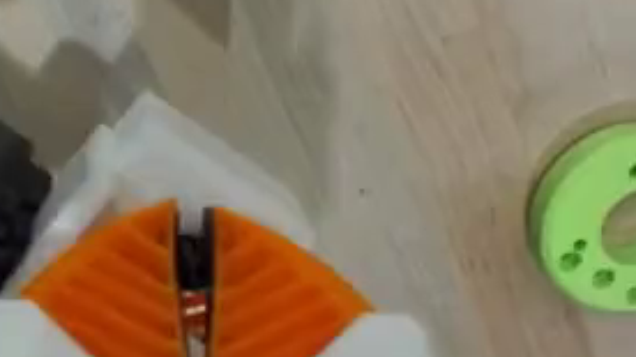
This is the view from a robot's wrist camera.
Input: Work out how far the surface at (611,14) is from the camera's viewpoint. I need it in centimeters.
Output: 39
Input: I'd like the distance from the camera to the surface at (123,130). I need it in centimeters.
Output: 19
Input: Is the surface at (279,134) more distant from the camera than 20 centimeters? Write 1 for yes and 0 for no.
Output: 1
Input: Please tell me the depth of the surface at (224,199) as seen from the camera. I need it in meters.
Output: 0.20
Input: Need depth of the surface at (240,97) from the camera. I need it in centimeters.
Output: 37
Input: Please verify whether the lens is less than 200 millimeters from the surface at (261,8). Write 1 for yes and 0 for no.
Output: 0
